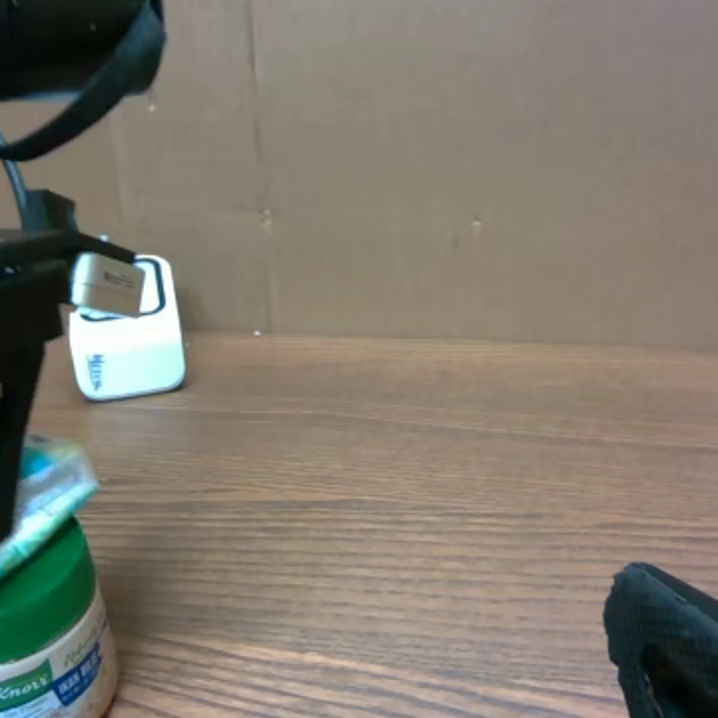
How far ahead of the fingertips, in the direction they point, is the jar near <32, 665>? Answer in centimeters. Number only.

9.9

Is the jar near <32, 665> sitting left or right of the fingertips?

left

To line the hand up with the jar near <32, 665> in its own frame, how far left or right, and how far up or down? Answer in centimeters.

10.1 to the left, then 13.4 down

